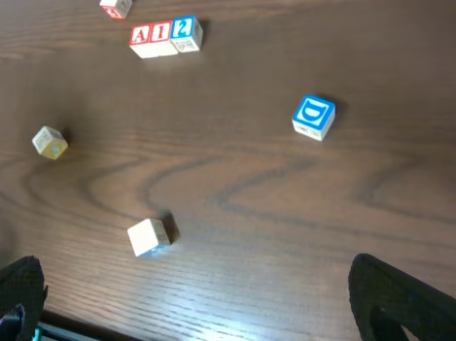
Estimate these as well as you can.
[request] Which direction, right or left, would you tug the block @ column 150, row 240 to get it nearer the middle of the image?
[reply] right
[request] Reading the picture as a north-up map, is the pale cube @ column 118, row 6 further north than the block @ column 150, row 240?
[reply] yes
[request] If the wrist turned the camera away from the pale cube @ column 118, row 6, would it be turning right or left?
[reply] right
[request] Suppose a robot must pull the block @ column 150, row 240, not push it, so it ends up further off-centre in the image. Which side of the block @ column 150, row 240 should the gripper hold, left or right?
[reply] left
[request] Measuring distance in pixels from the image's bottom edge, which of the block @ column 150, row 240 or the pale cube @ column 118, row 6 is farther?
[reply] the pale cube
